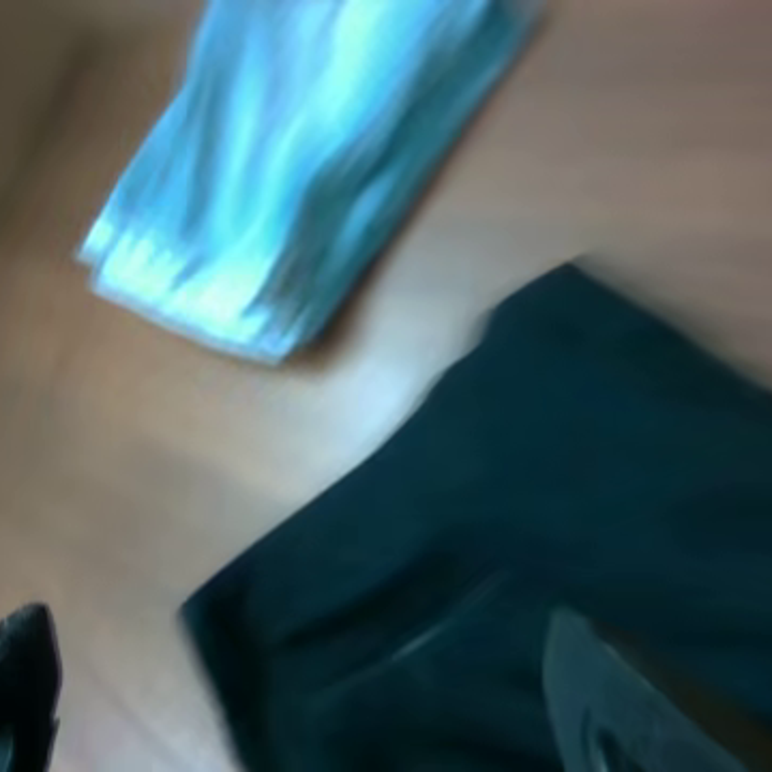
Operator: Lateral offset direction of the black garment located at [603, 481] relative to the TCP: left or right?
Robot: right
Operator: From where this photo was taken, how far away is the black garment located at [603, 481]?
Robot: 31 cm
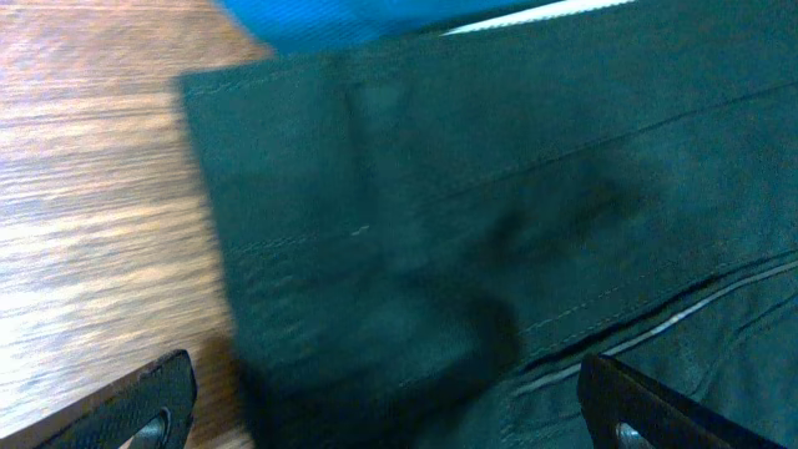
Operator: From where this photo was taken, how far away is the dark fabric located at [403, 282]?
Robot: 12 cm
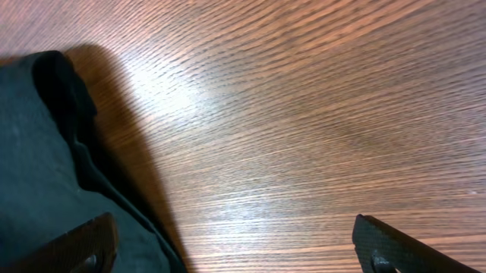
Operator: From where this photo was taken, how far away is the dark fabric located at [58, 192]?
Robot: 24 cm
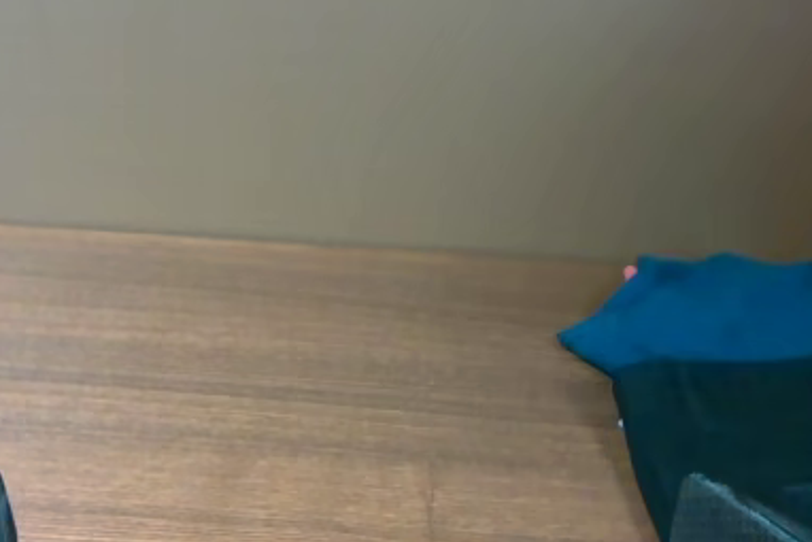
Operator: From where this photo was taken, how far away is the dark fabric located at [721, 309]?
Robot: 46 cm
